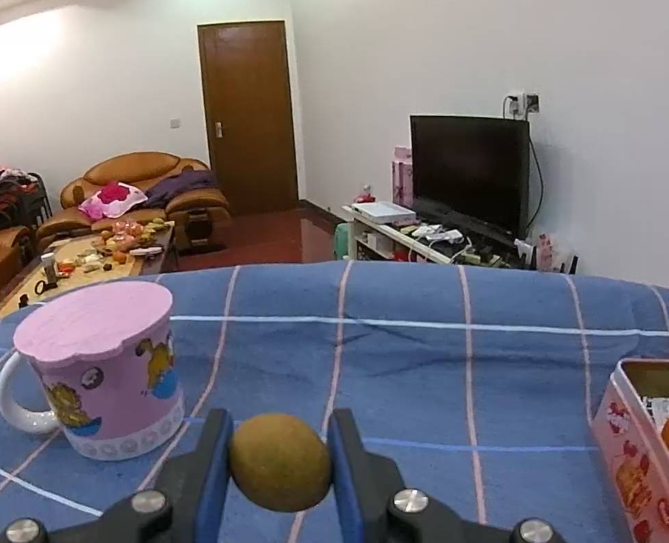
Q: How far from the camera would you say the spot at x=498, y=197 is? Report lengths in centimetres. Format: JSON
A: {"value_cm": 155.1}
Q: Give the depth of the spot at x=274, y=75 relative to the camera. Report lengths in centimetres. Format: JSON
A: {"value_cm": 395.1}
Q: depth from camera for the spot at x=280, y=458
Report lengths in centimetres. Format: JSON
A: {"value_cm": 9.3}
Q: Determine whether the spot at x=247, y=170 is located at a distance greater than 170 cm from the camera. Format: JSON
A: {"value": true}
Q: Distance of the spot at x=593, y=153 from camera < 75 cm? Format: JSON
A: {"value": false}
